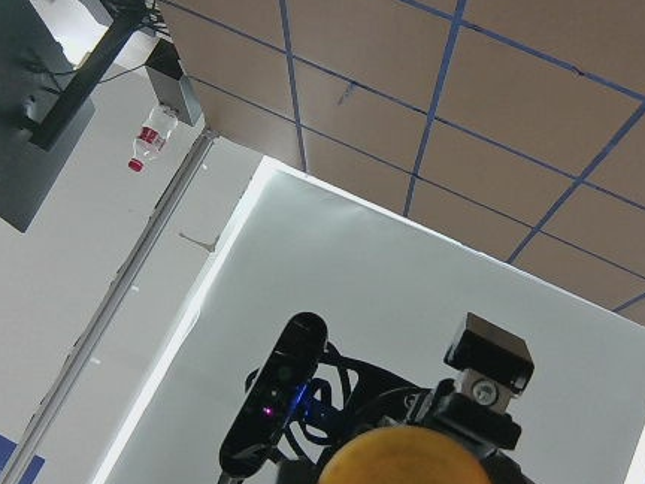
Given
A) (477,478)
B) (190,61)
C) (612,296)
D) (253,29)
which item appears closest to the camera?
(477,478)

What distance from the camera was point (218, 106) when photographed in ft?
4.542

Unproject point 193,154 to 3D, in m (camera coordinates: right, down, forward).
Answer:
(-0.277, -0.188, 1.503)

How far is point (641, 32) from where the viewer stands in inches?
27.25

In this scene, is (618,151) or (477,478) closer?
(477,478)

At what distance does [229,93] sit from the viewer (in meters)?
1.304

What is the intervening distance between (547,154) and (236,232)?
5.194ft

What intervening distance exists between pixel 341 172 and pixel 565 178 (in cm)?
50.6

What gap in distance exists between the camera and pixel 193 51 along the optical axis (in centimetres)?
120.9

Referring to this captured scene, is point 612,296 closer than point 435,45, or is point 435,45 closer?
point 435,45

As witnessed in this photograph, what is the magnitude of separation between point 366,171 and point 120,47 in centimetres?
51.1

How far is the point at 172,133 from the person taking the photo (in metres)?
1.736

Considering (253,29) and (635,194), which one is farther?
(253,29)

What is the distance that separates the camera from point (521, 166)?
1052mm

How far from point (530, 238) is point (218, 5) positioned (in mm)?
686

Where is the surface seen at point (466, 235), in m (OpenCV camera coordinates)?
(0.296, -0.014, 1.416)

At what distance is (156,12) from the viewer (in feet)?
4.167

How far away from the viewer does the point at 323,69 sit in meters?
1.064

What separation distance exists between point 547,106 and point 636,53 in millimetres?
168

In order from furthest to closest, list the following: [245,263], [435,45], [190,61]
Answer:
[245,263] > [190,61] > [435,45]

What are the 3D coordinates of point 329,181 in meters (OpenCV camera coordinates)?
(0.015, -0.130, 1.498)

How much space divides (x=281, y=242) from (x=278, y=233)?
0.034 m

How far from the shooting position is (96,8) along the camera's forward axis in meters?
1.338
